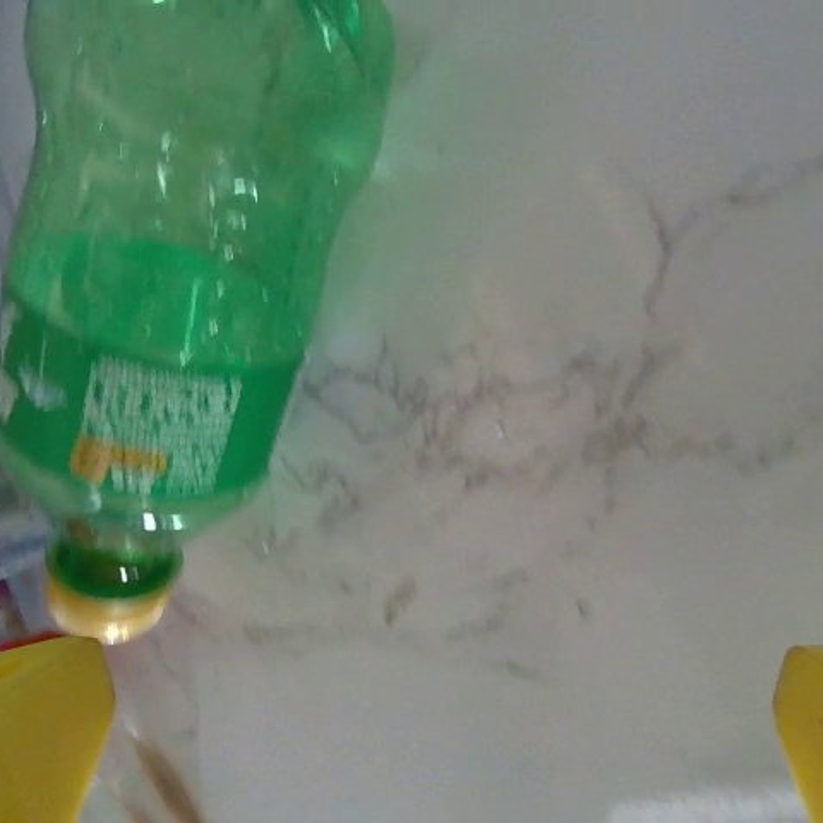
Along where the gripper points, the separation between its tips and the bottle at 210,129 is 1.7 inches.
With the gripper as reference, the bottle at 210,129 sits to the left.
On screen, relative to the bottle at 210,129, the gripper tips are lower.
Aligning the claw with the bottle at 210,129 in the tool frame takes 1.5 inches to the left and 2.7 inches up.
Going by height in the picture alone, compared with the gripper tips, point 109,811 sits lower.
